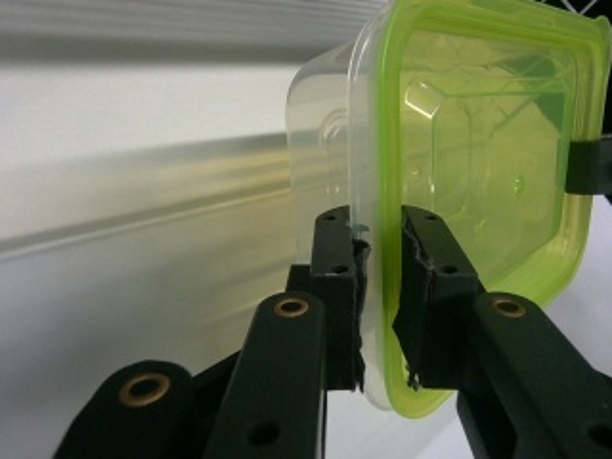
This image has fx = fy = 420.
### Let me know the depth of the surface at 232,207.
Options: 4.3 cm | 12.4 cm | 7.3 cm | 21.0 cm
21.0 cm

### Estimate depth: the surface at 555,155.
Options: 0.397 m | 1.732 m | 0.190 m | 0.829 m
0.190 m

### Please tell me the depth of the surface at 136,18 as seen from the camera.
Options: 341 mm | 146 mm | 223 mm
223 mm

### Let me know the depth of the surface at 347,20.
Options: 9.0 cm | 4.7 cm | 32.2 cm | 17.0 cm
32.2 cm

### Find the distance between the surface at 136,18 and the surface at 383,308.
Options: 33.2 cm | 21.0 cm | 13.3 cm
21.0 cm

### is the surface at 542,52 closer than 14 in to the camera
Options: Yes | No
Yes

